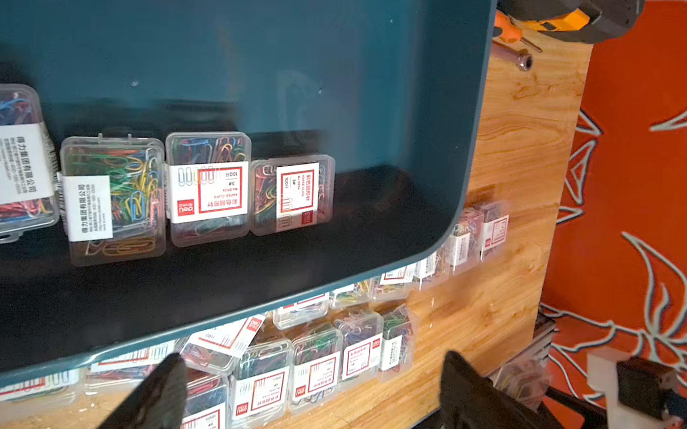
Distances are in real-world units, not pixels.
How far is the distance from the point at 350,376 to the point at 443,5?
33.5cm

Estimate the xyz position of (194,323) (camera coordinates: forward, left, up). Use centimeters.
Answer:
(17.8, 8.3, -5.6)

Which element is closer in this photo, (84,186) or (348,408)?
(84,186)

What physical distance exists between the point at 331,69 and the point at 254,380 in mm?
247

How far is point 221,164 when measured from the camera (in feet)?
0.657

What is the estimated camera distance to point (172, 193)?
0.190 m

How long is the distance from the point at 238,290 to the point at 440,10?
0.264 metres

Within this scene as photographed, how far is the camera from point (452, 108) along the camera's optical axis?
0.923 ft

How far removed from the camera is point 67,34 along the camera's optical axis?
155 millimetres

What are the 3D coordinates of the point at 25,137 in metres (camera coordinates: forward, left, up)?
(0.142, 0.155, 0.035)

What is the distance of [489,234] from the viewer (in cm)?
42.3

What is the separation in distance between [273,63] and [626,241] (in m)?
0.652

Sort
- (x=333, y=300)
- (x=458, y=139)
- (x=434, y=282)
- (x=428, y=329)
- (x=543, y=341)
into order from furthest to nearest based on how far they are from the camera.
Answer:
1. (x=543, y=341)
2. (x=428, y=329)
3. (x=434, y=282)
4. (x=333, y=300)
5. (x=458, y=139)

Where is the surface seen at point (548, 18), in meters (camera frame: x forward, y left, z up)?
(0.339, -0.208, 0.189)

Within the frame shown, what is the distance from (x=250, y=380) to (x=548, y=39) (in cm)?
49.9

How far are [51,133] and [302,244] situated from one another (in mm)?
172

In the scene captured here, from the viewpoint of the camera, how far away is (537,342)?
2.257 ft

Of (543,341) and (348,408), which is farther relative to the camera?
(543,341)

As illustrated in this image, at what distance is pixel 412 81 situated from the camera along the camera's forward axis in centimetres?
30.2

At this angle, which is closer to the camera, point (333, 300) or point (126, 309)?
point (126, 309)

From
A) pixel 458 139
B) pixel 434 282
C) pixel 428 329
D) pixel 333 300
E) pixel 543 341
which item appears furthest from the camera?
pixel 543 341

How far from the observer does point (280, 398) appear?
0.297 meters

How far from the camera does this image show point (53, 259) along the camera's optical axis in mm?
179
